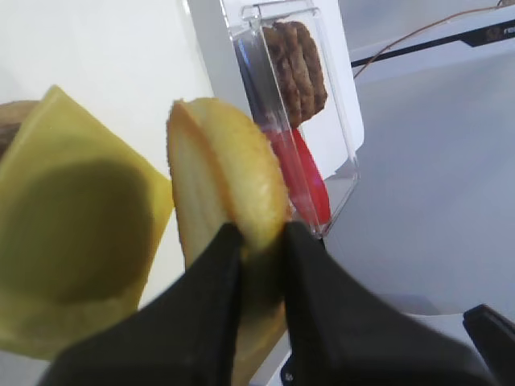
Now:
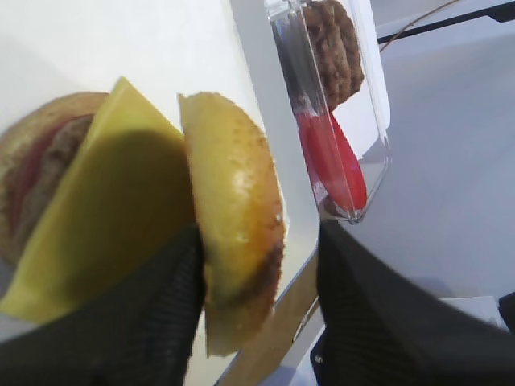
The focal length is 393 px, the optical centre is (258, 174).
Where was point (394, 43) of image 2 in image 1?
[371, 65]
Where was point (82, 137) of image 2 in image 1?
[8, 144]
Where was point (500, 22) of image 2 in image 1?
[473, 46]
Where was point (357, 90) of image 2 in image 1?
[322, 107]
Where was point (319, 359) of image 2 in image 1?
[290, 377]
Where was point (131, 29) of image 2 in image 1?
[84, 43]
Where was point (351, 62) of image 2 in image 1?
[313, 80]
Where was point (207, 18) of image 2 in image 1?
[167, 35]
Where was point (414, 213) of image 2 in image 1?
[396, 233]
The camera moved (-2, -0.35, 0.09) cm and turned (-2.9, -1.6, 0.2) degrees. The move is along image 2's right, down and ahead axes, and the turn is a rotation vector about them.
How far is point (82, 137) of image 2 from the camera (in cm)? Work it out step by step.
In image 1: (8, 144)
Lens distortion: small
Without the rotation = (8, 144) rotated by (2.9, 1.6, -0.2) degrees = (22, 125)
Parallax in x = 22 − 82 = -60 px
Pixels from centre = 22 − 258 = -236 px
Depth = (focal length × move right − pixels from centre × move ahead) ÷ parallax = (393 × (-2) − (-236) × 0.09) ÷ (-60) = (-786 − (-21.24)) ÷ (-60) = -764.76 ÷ (-60) = 12.7 cm
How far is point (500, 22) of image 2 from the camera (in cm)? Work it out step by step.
In image 1: (473, 46)
Lens distortion: small
Without the rotation = (473, 46) rotated by (2.9, 1.6, -0.2) degrees = (491, 21)
Parallax in x = 491 − 500 = -9 px, too small to triangulate
Estimated depth ≈ 85.6 cm
